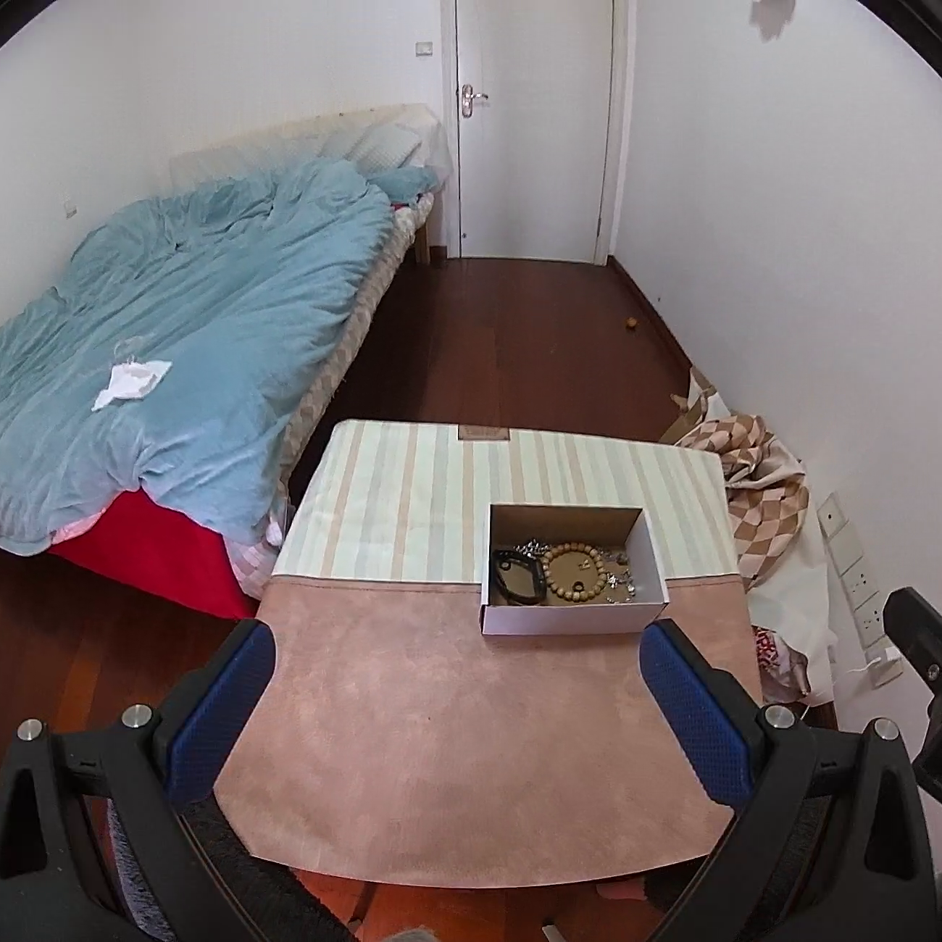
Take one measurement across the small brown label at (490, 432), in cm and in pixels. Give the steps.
Physical span ~ 7.5 cm
Edges: (458, 432), (509, 432)
Apparent span = 509 - 458 = 51 px
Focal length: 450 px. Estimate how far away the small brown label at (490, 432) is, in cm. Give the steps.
Depth = focal length * physical span / apparent span = 450 * 7.5 / 51 = 66.2 cm
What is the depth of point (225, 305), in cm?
70.8
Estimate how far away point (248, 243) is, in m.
1.103
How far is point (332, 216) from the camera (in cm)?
113.0
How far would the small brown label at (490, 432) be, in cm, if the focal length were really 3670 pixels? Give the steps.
Depth = focal length * physical span / apparent span = 3670 * 7.5 / 51 = 539.7 cm
